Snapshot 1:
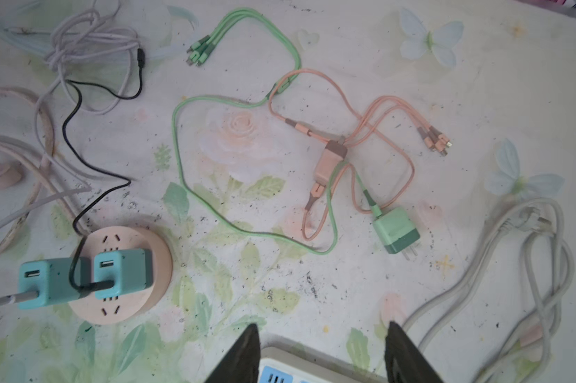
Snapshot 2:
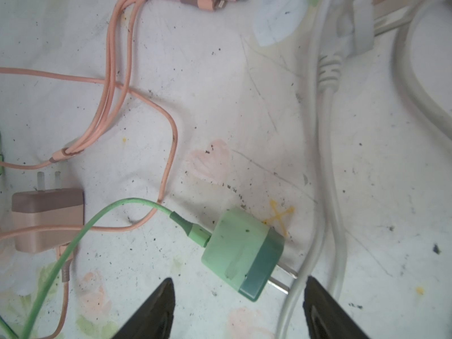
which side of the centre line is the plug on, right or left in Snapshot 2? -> left
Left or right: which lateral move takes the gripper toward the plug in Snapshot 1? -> left
